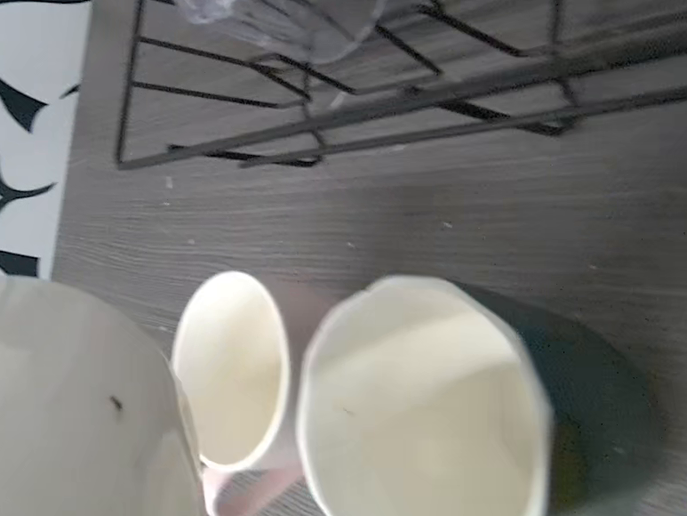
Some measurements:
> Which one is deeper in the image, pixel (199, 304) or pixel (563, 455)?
pixel (199, 304)
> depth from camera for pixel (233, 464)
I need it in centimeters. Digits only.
25.3
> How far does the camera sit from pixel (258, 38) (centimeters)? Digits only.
31.2
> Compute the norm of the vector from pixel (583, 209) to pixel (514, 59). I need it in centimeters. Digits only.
7.7
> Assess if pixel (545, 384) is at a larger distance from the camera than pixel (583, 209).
no
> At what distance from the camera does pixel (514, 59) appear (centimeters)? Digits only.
31.0
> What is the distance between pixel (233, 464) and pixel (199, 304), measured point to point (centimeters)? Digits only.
7.3
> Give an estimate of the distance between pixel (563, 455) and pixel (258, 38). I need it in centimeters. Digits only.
23.4
